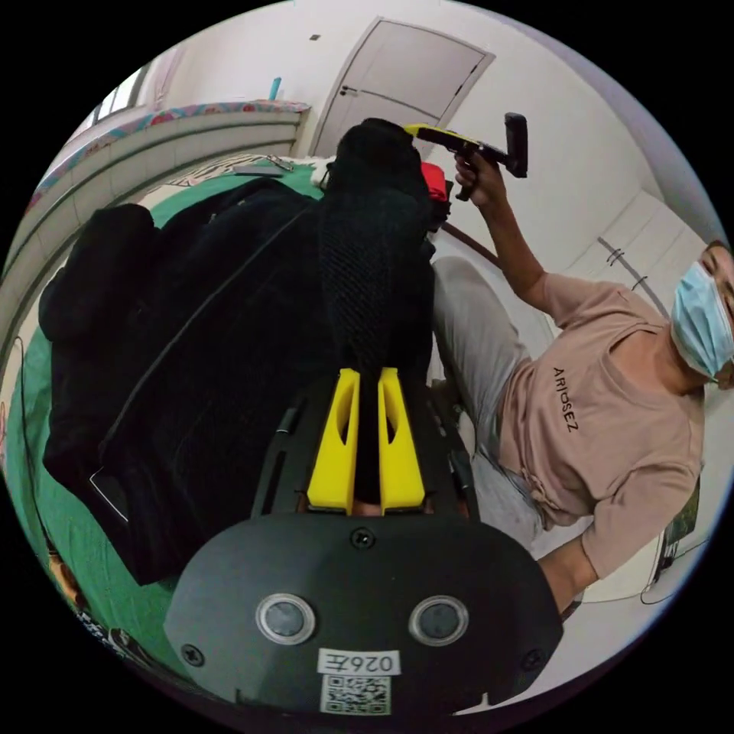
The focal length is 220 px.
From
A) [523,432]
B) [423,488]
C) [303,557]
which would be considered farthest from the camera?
[523,432]

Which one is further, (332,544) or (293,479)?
(293,479)

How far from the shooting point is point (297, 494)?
62 millimetres

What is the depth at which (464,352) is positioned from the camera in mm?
392

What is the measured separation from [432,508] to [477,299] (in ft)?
1.38

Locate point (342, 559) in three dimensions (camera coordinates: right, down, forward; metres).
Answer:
(-0.007, 0.046, 0.041)

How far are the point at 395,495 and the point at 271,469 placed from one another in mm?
45

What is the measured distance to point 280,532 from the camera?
45 mm

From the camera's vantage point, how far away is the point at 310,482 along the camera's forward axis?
0.216 feet

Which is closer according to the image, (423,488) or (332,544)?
(332,544)

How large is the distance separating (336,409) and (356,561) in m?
0.06

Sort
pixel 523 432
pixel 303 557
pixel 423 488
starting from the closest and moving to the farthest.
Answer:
pixel 303 557, pixel 423 488, pixel 523 432

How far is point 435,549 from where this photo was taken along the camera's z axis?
1.67 inches

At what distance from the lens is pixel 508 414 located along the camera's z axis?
1.091ft

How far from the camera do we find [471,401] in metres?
0.41

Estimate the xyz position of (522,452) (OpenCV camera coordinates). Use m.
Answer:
(0.256, 0.132, 0.293)

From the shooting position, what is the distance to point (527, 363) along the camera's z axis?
34.7cm

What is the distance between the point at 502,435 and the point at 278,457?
0.39m

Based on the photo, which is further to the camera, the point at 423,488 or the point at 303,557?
the point at 423,488

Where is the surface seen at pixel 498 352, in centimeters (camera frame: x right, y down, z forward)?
(24.3, -4.0, 36.5)

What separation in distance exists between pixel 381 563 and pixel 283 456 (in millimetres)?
53

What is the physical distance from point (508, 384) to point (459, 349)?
116 millimetres

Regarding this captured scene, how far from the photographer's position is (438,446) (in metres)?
0.08
